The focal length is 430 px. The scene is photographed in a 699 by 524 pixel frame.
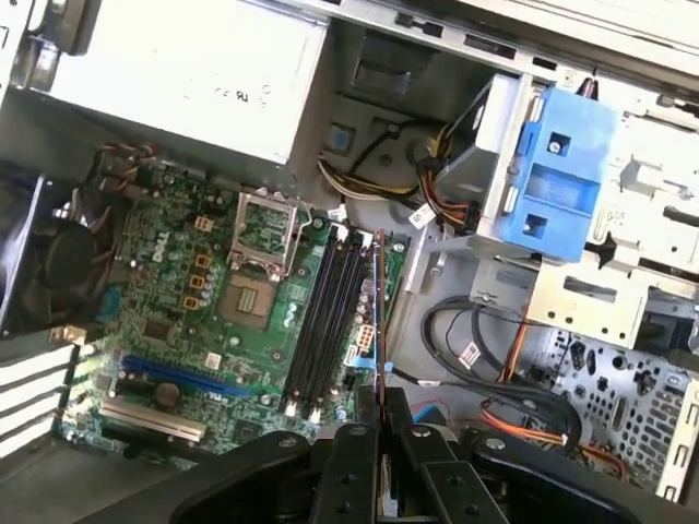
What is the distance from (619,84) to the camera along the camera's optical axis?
220 millimetres

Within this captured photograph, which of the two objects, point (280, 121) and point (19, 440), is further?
point (19, 440)

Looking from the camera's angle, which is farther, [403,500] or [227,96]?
[227,96]

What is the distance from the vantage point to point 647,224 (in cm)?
22.7

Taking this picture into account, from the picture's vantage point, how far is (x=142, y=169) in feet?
1.169

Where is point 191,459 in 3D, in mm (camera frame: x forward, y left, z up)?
(365, 135, -164)

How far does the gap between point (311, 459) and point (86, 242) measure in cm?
24.5

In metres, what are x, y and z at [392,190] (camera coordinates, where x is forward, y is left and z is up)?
(0.370, -0.036, 0.066)

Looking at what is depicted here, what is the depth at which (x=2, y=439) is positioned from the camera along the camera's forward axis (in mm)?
304

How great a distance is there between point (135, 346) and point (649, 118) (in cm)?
39.7

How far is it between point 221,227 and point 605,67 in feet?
0.950

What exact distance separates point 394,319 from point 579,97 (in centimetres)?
22.2

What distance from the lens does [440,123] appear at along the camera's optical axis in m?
0.370

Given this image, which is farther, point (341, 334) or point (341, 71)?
point (341, 334)

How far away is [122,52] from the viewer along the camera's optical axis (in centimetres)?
22.3

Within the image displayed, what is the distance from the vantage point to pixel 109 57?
0.222m

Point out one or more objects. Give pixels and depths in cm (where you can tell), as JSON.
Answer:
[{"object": "processor socket", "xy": [263, 229], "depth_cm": 36.7}, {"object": "ram", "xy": [379, 329]}, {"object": "blue drive caddy", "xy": [557, 176], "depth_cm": 22.1}]

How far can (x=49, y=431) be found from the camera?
0.359 m
